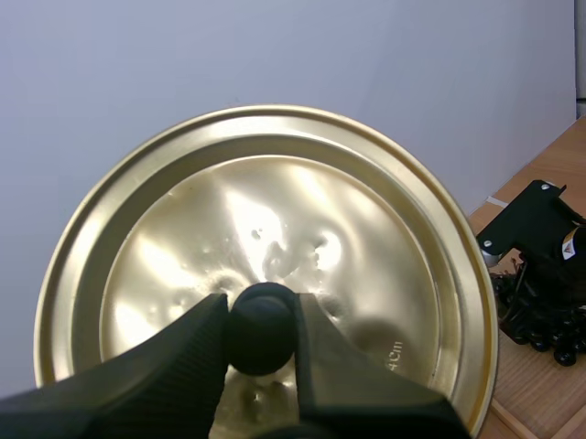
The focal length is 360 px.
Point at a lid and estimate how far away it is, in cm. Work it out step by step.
Location: (296, 197)
Edge pixels: (63, 233), (489, 282)
Size in the image = √((489 − 63)² + (282 − 233)²) = 429 px
True size ≈ 16.4 cm
Depth = focal length × true size ÷ size in the image = 360 × 16.4 ÷ 429 = 13.8 cm
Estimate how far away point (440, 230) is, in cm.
13.5
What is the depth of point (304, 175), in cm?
14.9
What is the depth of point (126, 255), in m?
0.149
